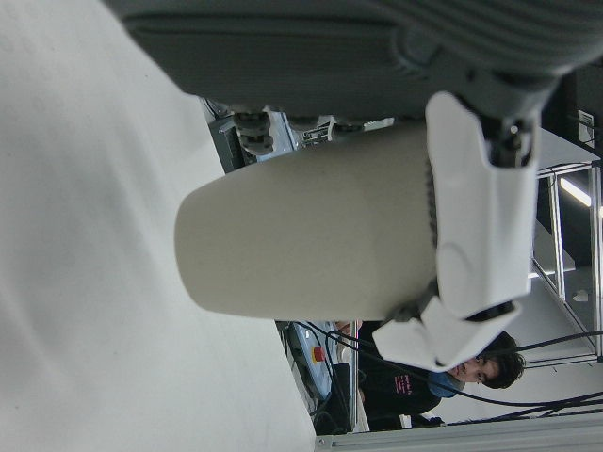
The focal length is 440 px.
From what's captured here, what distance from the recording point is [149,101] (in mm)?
358

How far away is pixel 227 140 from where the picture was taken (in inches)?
22.03

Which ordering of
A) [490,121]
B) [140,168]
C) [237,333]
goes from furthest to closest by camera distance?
[237,333]
[140,168]
[490,121]

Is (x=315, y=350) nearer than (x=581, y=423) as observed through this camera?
No

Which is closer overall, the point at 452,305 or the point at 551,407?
the point at 452,305

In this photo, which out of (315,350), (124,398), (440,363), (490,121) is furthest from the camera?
(315,350)

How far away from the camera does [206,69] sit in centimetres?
8.5

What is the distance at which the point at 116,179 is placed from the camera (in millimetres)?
297

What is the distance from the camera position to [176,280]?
34.6cm

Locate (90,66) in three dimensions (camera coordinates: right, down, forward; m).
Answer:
(-0.143, -0.107, 0.293)

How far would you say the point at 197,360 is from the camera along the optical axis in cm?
35.2

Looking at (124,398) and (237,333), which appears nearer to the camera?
(124,398)

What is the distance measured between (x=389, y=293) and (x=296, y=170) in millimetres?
46

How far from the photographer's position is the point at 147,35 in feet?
0.26

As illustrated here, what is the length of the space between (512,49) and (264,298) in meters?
0.10

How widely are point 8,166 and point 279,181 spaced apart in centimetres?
16.2

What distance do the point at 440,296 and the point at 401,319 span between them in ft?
0.06

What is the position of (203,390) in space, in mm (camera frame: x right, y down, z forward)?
(-81, 134, 351)

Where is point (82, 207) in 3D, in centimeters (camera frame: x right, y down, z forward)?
(-13.2, -1.0, 26.1)

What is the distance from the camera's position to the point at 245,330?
1.486 feet

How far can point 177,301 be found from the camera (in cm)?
34.1

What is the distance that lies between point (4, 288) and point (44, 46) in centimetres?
14.6

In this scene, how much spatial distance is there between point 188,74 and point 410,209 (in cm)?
6.2
